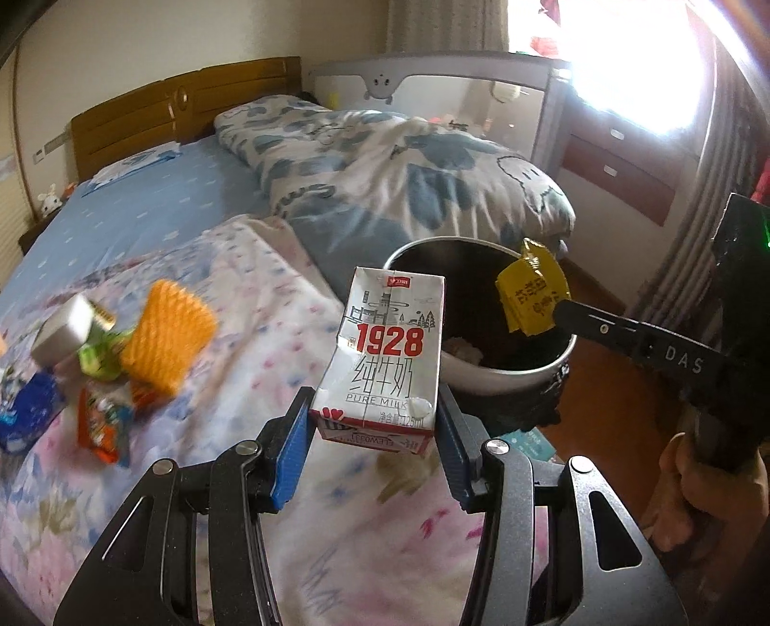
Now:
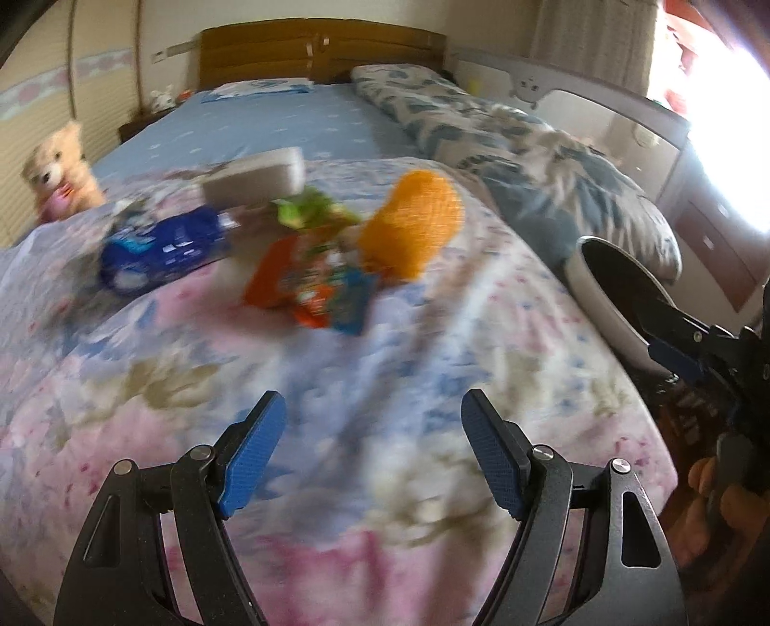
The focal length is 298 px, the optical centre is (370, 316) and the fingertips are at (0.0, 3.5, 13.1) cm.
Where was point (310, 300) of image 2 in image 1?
[102, 442]
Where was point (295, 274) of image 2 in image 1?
[88, 422]
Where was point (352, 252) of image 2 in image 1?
[127, 384]
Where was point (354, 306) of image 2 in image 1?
[125, 441]
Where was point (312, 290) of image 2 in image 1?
[101, 433]
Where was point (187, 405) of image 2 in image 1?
[68, 529]
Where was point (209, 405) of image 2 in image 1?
[76, 528]
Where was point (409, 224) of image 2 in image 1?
[141, 356]
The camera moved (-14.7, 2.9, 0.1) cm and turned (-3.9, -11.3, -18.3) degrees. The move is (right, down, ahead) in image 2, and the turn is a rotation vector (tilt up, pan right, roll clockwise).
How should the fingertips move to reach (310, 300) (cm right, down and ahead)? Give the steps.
In image 1: (102, 442)
Lens distortion: too large to triangulate
Estimated depth ≈ 17.4 cm
Right of the camera = (x − centre x) × depth / focal length = (310 − 370) × 17.4 / 298 = -3.5 cm
Down from the camera = (y − centre y) × depth / focal length = (300 − 316) × 17.4 / 298 = -0.9 cm
From the fingertips = (right, down, depth) − fingertips = (-3.5, -0.9, 17.4) − (0.0, 3.5, 13.1) = (-3.5, -4.4, 4.3) cm
Between the fingers? no
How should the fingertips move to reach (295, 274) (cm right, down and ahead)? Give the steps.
In image 1: (88, 422)
Lens distortion: too large to triangulate
Estimated depth ≈ 17.7 cm
Right of the camera ≈ -4.6 cm
Down from the camera ≈ -2.6 cm
From the fingertips = (right, down, depth) − fingertips = (-4.6, -2.6, 17.7) − (0.0, 3.5, 13.1) = (-4.6, -6.1, 4.6) cm
Between the fingers? no
